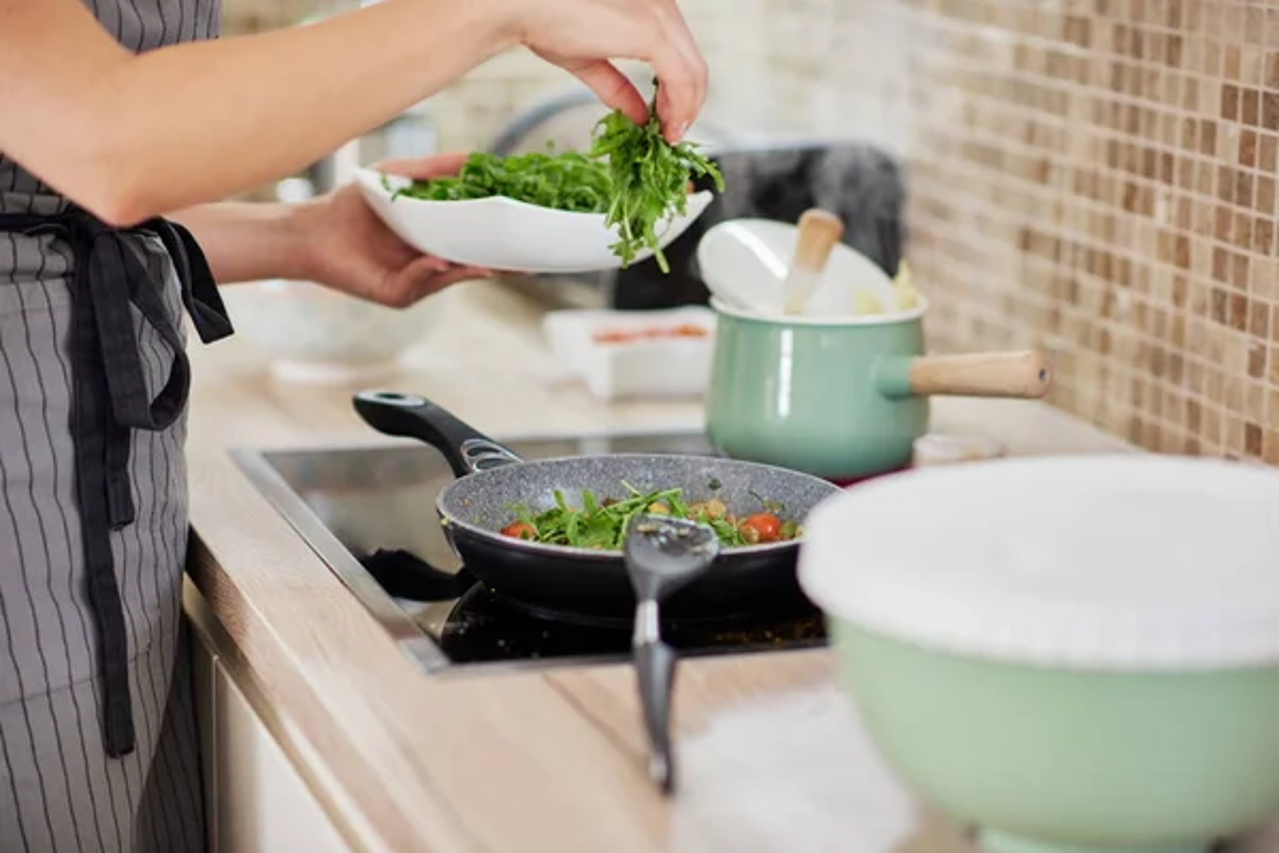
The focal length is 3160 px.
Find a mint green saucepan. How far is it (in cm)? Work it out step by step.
Location: (843, 389)
Edges: (706, 397), (1051, 372)
Apparent size = sqrt((1051 - 706)^2 + (397 - 372)^2) = 346 px
Actual size: about 26.5 cm
Distance from the camera = focal length * actual size / apparent size = 3160 * 26.5 / 346 = 242.0 cm
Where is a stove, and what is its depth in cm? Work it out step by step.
Location: (442, 591)
Edges: (237, 463), (821, 642)
Apparent size = sqrt((821 - 237)^2 + (642 - 463)^2) = 611 px
Actual size: about 43.0 cm
Distance from the camera = focal length * actual size / apparent size = 3160 * 43.0 / 611 = 222.4 cm
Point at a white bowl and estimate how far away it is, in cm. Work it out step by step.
Location: (510, 229)
Edges: (365, 199), (681, 233)
Apparent size = sqrt((681 - 365)^2 + (233 - 199)^2) = 318 px
Actual size: about 23.8 cm
Distance from the camera = focal length * actual size / apparent size = 3160 * 23.8 / 318 = 236.5 cm
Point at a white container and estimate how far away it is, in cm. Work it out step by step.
Location: (636, 350)
Edges: (546, 340), (710, 357)
Apparent size = sqrt((710 - 546)^2 + (357 - 340)^2) = 165 px
Actual size: about 14.6 cm
Distance from the camera = focal length * actual size / apparent size = 3160 * 14.6 / 165 = 279.6 cm
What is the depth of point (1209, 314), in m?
2.472
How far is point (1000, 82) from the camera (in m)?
2.825
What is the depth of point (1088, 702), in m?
1.679
